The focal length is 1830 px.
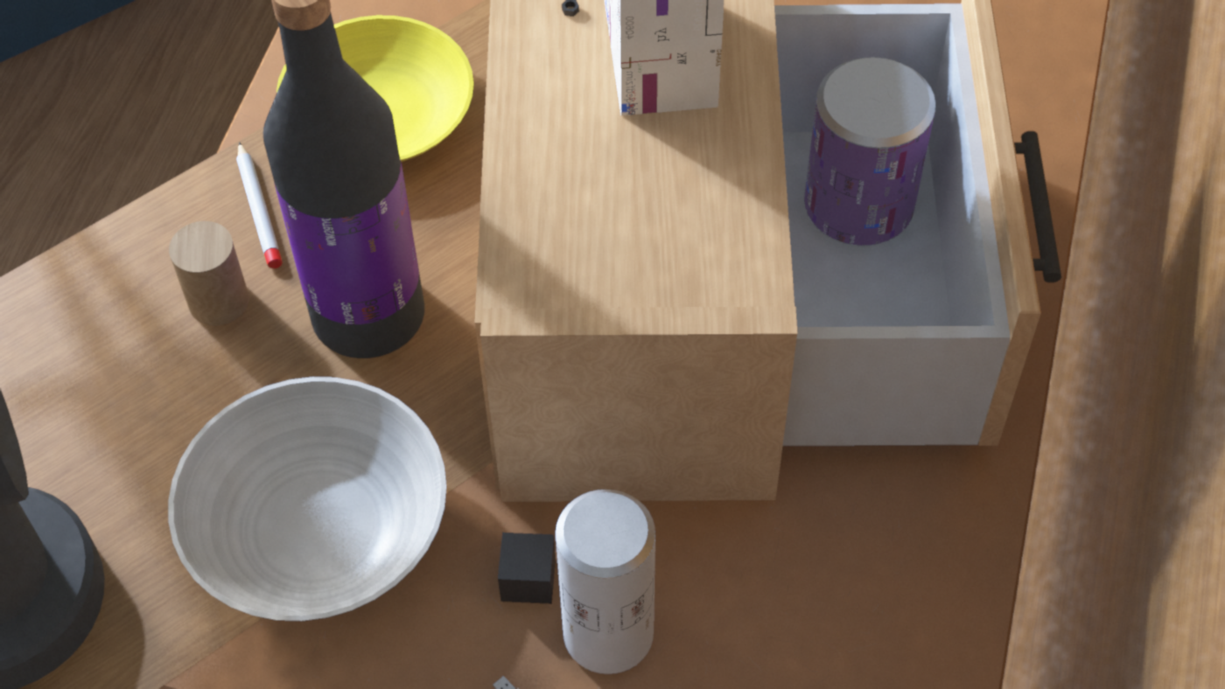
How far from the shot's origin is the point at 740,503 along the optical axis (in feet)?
3.72

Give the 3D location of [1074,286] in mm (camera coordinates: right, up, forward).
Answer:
(485, 61, 1922)

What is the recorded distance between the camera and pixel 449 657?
107.9 cm

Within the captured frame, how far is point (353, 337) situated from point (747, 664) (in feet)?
1.08

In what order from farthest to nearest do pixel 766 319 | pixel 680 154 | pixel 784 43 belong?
pixel 784 43 → pixel 680 154 → pixel 766 319

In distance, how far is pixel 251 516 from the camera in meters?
1.13

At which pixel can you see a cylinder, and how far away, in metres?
[209, 273], 1.164 metres

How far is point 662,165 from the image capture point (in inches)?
41.17

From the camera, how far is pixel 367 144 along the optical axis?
104.1 cm

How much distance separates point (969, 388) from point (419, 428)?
0.33 metres

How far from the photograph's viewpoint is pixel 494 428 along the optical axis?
106.2cm

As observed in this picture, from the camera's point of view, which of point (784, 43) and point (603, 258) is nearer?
point (603, 258)

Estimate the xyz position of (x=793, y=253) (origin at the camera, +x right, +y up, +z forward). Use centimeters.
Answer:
(12.0, 6.1, 121.4)

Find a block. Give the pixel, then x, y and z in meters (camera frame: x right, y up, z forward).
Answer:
[527,567], at (-0.050, -0.131, 1.077)

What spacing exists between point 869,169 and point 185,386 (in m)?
0.46

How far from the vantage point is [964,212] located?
44.46 inches

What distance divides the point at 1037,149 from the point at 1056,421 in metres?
0.70

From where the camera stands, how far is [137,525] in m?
1.13
